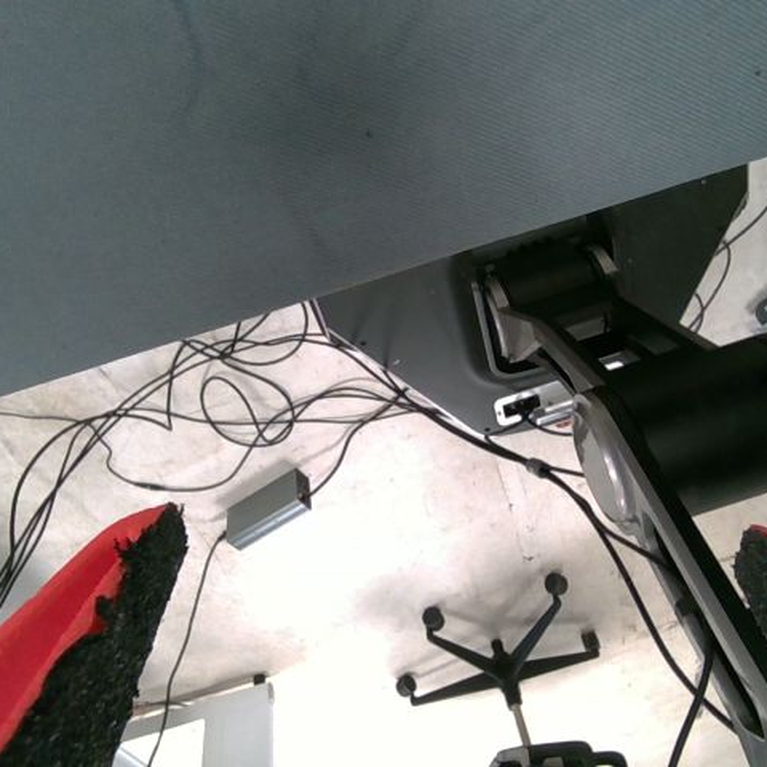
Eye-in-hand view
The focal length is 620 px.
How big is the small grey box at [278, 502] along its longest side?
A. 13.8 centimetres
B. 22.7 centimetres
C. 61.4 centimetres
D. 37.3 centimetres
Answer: B. 22.7 centimetres
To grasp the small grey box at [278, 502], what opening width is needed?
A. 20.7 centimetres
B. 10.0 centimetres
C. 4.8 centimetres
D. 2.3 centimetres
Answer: B. 10.0 centimetres
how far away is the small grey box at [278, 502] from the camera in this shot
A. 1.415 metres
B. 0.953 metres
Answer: A. 1.415 metres
